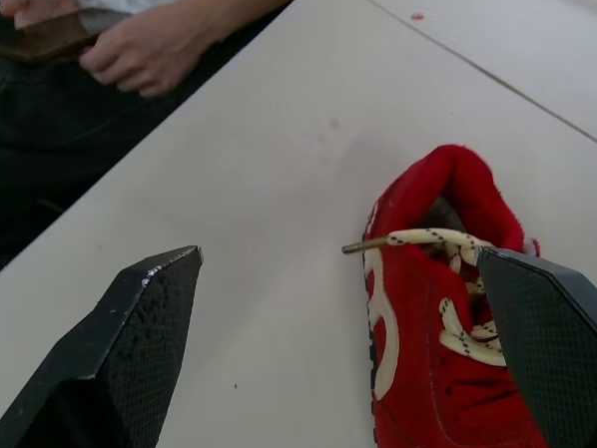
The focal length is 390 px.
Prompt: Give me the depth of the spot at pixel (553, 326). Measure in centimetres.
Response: 6.9 cm

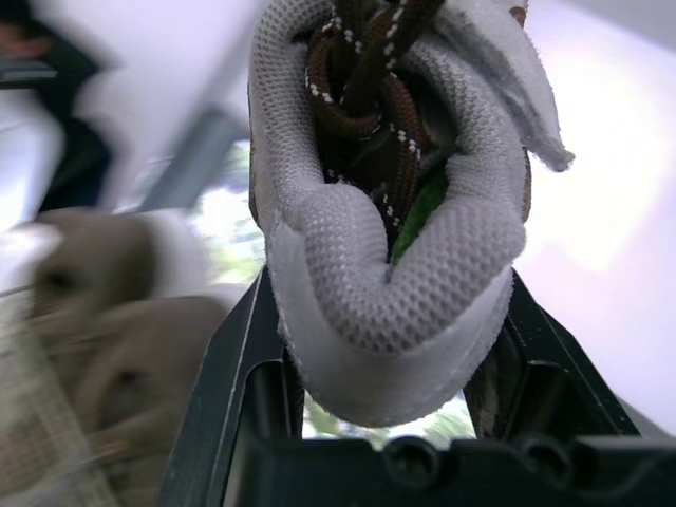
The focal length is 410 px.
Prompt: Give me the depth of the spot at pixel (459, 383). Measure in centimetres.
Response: 6.5 cm

